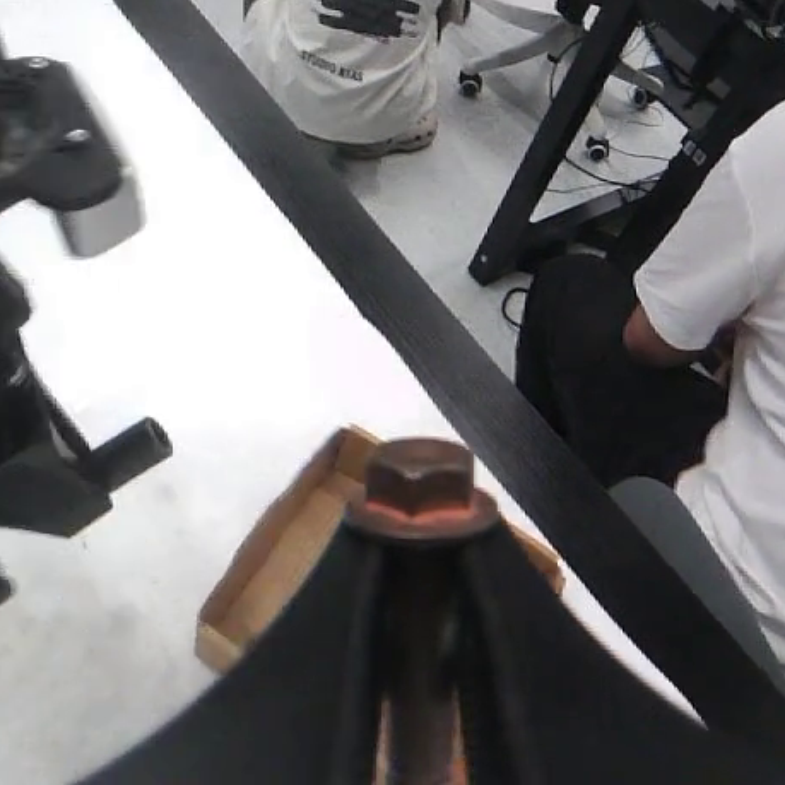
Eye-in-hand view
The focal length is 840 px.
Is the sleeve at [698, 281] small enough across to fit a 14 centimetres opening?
Yes.

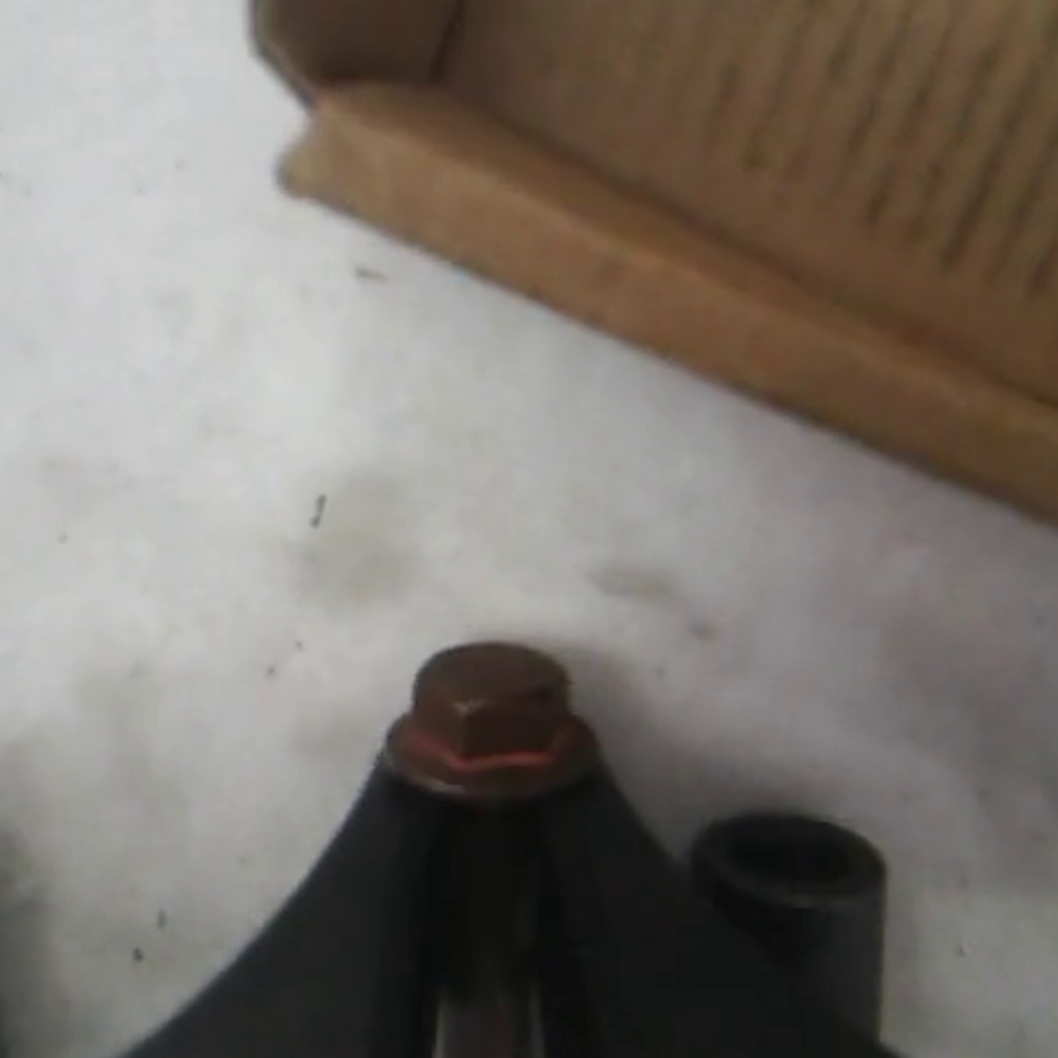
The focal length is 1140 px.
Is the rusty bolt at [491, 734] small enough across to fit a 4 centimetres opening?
Yes.

